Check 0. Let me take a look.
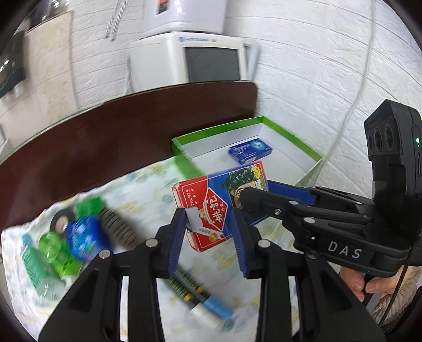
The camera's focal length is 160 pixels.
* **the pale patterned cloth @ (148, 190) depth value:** 291 millimeters
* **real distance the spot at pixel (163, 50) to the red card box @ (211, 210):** 330 millimeters
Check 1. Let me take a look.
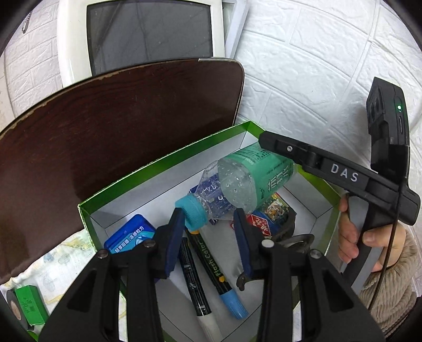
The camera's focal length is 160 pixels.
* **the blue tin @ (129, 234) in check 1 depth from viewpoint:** 125 millimeters
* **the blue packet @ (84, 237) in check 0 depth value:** 154 millimeters
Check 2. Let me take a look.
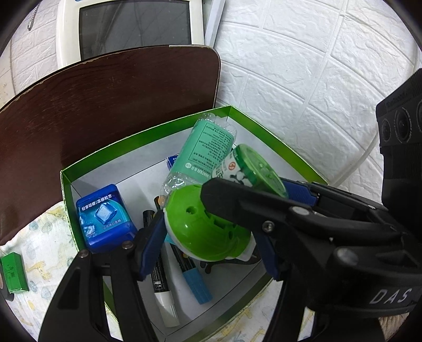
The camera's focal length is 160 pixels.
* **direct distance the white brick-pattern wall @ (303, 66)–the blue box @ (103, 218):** 278 millimeters
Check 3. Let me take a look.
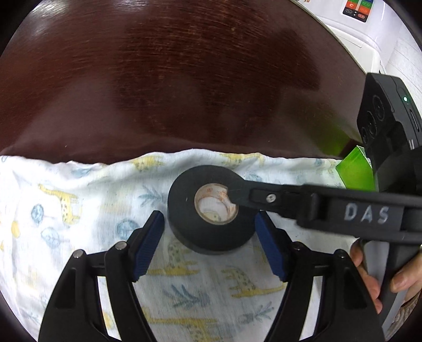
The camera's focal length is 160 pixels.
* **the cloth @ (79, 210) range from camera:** 99 millimeters
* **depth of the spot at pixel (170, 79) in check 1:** 127 millimeters
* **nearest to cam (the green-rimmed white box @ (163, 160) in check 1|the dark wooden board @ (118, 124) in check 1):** the dark wooden board
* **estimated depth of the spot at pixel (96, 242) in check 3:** 91 millimeters
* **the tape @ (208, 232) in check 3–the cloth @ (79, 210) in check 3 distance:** 109 millimeters
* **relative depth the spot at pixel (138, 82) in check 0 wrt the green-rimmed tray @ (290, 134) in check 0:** 90 millimeters
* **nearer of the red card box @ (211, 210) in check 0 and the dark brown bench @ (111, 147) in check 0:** the red card box
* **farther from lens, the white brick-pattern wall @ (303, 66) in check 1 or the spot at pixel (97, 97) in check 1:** the white brick-pattern wall @ (303, 66) in check 1
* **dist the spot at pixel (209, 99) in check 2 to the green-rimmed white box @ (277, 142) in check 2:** 125 millimeters
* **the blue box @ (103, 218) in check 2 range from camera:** 118 millimeters
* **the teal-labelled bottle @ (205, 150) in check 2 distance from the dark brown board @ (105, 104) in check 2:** 120 millimeters
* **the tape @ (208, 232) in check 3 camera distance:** 108 millimeters
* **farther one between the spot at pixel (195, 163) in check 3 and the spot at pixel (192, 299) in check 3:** the spot at pixel (195, 163) in check 3
